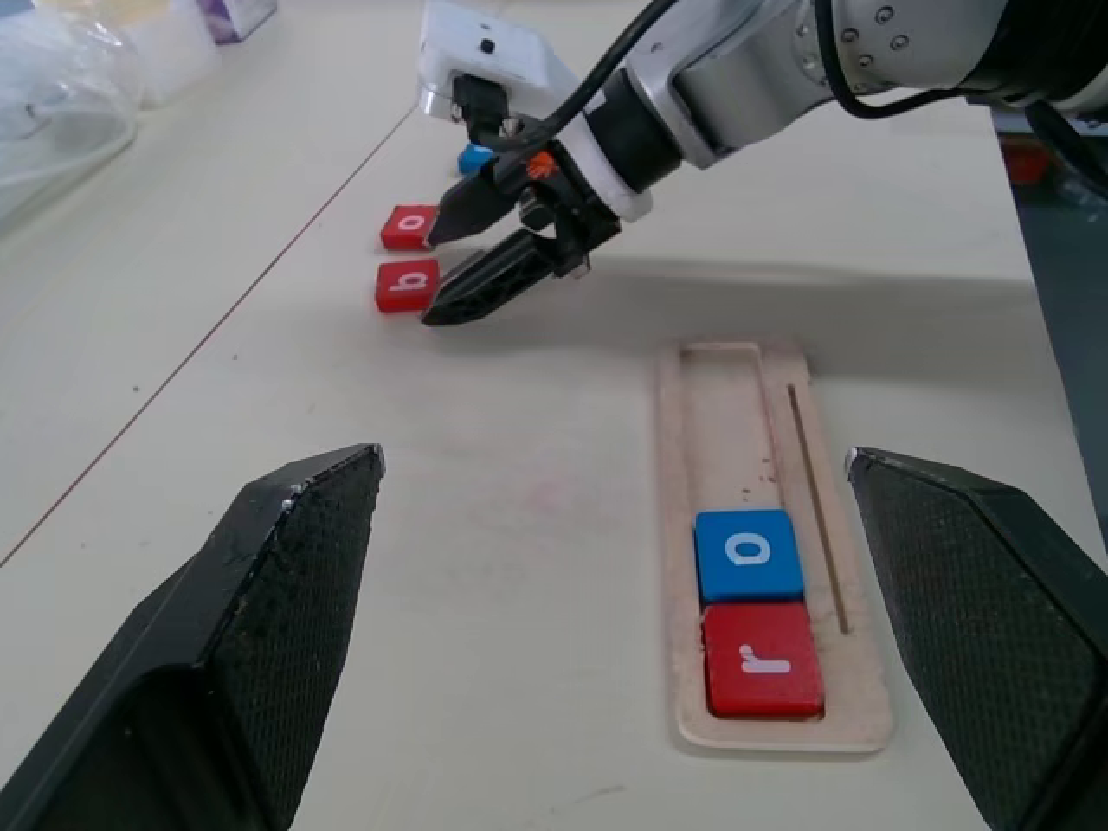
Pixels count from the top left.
- Between the blue block at column 748, row 558 and the pale wood tray at column 740, row 437, which is tinier in actual size?
[A] the blue block [B] the pale wood tray
- [A]
- In this wrist photo, which way must the blue block at column 748, row 558 be shifted sideways to sit at the horizontal centre?
[A] right [B] left
- [B]
- The small red letter block at column 405, row 286 is staying where it is; to get the blue block at column 748, row 558 there, must it go farther from the camera or closer to it?
[A] closer [B] farther
- [B]
- To land on the blue block at column 748, row 558, should the small red letter block at column 405, row 286 move up or down on screen?
[A] up [B] down
- [B]
- Would a person carrying the pale wood tray at column 740, row 437 over to the small red letter block at column 405, row 286 have to move it toward the right or the left side of the photo?
[A] right [B] left
- [B]
